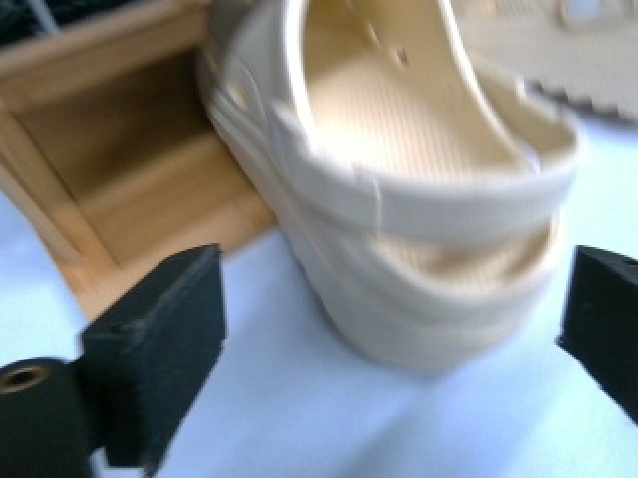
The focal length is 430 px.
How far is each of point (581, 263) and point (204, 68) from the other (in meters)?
0.267

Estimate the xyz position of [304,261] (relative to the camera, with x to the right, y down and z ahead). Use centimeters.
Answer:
(-0.6, 1.0, 18.5)

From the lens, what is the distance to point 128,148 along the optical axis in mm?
247

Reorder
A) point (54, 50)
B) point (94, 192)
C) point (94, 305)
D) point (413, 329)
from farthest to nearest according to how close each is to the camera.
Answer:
point (54, 50)
point (94, 192)
point (94, 305)
point (413, 329)

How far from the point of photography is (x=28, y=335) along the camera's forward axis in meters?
0.188

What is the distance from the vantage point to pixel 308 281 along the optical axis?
0.647 feet

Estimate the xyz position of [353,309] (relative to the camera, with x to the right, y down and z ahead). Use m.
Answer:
(0.013, 0.025, 0.152)

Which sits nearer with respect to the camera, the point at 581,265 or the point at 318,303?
the point at 581,265

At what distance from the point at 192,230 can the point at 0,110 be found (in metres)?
0.157

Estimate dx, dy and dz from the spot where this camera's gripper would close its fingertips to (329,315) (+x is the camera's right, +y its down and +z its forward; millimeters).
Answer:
(-15, 27, 76)

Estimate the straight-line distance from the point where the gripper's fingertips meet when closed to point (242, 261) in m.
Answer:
0.109

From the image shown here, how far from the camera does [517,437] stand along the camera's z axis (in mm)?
155

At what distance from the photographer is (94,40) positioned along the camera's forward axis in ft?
1.031

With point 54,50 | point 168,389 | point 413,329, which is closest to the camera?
point 168,389

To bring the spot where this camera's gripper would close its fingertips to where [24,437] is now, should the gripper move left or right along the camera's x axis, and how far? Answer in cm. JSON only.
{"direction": "left", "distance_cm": 5.5}

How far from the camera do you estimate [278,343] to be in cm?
18.1

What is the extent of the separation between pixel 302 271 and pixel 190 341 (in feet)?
0.391

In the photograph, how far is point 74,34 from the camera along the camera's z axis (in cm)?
31.9

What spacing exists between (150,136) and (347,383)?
0.582 feet

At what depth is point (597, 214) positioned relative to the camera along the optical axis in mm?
213

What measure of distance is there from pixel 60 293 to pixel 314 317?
11.2cm

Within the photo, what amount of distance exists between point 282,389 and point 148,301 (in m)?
0.107

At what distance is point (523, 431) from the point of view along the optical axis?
156 mm

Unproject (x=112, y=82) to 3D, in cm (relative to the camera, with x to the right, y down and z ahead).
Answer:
(-13.1, -10.0, 28.5)

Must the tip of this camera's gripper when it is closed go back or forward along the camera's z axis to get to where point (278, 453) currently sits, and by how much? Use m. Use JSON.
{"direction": "forward", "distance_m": 0.045}

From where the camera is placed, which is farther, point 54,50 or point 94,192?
point 54,50
